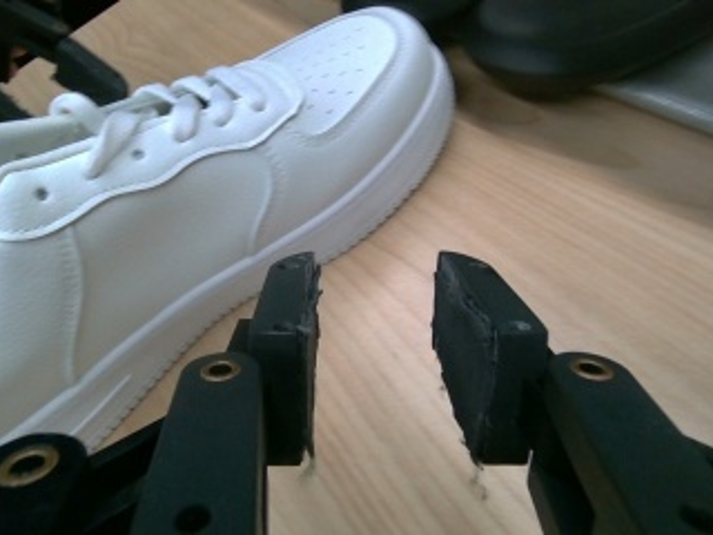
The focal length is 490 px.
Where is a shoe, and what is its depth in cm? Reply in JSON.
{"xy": [132, 206], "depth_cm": 15.7}
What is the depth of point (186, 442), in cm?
5.7
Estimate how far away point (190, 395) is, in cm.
6.5
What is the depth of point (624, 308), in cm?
17.1
